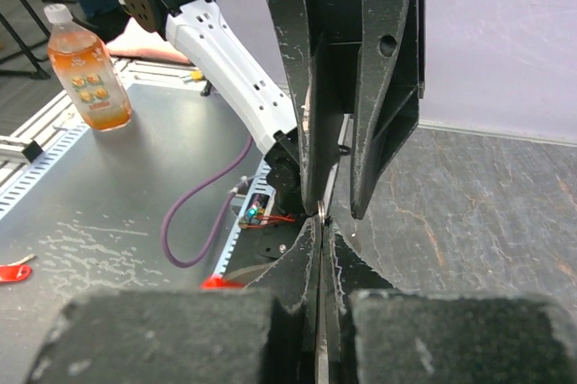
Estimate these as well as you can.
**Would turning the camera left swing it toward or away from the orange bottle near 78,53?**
toward

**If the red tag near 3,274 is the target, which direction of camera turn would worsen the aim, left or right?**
right

